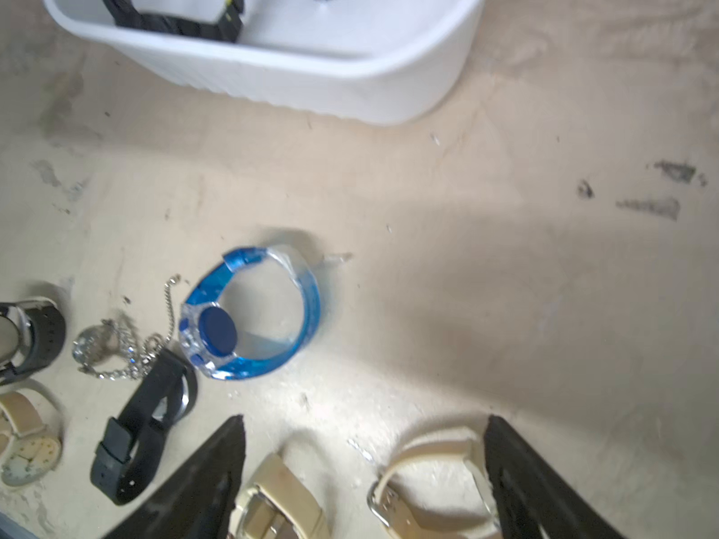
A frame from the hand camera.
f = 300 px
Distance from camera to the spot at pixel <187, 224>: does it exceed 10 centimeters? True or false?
True
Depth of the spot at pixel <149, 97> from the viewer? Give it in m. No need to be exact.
0.23 meters
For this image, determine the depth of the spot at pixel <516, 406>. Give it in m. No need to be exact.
0.15 meters
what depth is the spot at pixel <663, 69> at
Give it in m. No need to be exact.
0.14 meters
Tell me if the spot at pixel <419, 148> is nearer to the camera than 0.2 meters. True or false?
True
